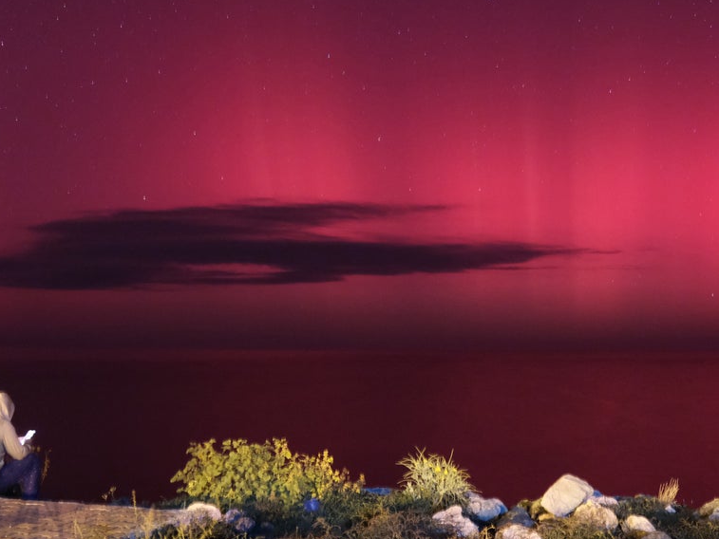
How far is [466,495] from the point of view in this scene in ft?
29.8

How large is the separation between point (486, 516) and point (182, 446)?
28.2 meters

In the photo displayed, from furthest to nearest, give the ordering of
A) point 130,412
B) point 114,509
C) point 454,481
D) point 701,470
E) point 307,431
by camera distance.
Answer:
point 130,412 > point 307,431 > point 701,470 > point 454,481 > point 114,509

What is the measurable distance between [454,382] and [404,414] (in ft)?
73.3

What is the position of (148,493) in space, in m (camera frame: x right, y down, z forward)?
(-6.65, 7.19, 24.54)

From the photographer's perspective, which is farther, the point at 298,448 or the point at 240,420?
the point at 240,420

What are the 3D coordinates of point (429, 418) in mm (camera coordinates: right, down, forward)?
(4053, 8471, 41788)

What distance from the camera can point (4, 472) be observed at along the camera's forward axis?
27.2 ft

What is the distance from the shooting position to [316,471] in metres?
9.66

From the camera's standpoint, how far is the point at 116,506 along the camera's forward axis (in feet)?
24.4

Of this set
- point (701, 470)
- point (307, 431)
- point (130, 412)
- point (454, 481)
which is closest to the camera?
point (454, 481)

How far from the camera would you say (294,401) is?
4992cm

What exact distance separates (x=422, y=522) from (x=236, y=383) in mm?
59902

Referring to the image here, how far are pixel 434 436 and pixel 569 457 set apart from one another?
293 inches

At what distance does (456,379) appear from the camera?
6934 centimetres

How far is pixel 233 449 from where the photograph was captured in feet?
32.8

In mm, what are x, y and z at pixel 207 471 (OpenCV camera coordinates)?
(-1899, 2569, 9672)

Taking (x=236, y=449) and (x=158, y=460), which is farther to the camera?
(x=158, y=460)

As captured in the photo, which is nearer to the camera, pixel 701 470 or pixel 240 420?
pixel 701 470

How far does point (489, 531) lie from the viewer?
7598 mm

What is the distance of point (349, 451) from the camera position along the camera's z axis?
32.4 metres

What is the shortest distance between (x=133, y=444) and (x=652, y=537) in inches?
1222

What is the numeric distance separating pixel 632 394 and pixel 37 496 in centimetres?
5019
